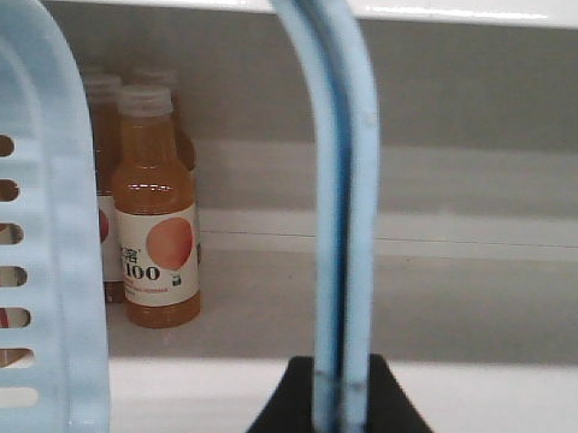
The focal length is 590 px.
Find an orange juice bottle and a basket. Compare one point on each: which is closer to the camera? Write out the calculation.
Orange juice bottle: pixel (155, 214), depth ≈ 49.2 cm
Basket: pixel (41, 297), depth ≈ 24.8 cm
Compare the depths: 24.8 < 49.2
Closer to the camera: basket
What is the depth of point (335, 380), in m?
0.095
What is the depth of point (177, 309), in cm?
52.8
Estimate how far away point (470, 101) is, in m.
0.603
